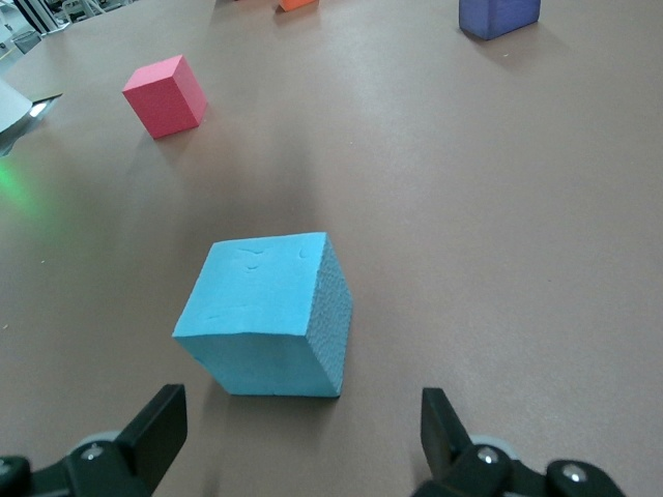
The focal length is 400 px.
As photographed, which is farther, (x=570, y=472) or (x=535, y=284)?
(x=535, y=284)

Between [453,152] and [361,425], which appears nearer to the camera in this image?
[361,425]

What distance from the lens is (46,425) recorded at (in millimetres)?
232

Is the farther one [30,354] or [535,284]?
[30,354]

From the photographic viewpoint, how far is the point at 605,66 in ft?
1.077

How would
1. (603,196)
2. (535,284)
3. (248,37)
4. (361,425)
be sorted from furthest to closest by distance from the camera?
(248,37) > (603,196) > (535,284) > (361,425)

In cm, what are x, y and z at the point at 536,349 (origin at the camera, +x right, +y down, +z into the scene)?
(9.7, 4.8, 19.0)

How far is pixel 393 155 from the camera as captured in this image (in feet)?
1.048

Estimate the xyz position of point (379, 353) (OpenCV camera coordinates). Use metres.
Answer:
(0.024, 0.054, 0.209)

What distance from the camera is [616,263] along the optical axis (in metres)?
0.209

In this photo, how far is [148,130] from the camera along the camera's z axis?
1.457ft

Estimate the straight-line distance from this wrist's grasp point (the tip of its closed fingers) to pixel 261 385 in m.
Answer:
0.045

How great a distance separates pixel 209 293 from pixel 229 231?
0.128 meters

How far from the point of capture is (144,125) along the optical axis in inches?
17.26

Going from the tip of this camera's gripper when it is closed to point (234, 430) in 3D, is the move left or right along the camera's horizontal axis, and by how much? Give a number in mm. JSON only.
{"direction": "left", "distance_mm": 39}

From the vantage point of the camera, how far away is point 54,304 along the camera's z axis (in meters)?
0.301

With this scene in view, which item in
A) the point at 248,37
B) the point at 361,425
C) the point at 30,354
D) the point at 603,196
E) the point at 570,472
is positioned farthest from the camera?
the point at 248,37

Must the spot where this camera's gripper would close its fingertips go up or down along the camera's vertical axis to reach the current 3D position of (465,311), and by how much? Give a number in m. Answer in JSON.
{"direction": "up", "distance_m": 0.027}

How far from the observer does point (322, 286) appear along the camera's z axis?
7.25 inches

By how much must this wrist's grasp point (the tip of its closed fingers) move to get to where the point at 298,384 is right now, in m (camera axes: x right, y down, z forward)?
(-0.006, 0.005, 0.030)

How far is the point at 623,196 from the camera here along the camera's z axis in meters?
0.237

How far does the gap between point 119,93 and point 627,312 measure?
658mm

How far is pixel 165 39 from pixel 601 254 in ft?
2.545

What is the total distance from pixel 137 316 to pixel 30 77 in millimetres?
798

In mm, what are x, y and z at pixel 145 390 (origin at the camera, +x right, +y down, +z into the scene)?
(-109, 82, 230)

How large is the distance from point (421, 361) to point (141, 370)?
166 mm

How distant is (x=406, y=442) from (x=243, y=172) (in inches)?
10.37
